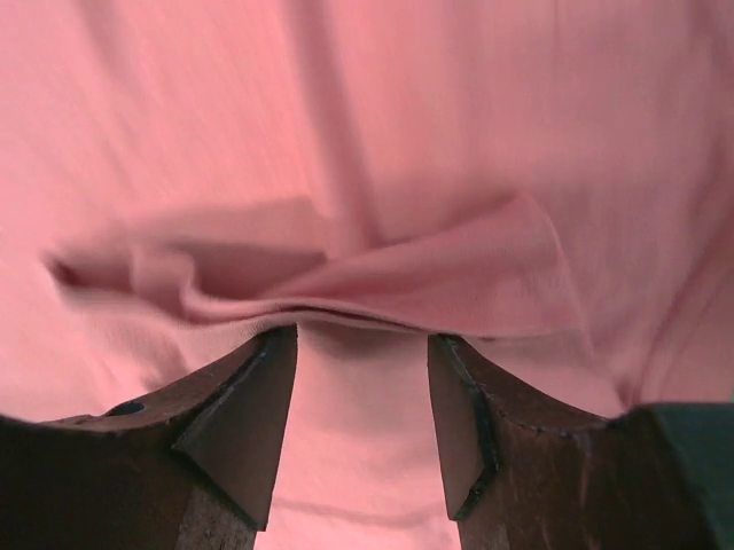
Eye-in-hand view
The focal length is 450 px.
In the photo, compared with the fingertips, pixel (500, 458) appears lower.
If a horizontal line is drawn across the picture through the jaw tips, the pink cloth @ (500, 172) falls above it.
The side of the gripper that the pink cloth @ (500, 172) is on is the right.
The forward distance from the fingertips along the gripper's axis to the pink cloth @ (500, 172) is 3 centimeters.
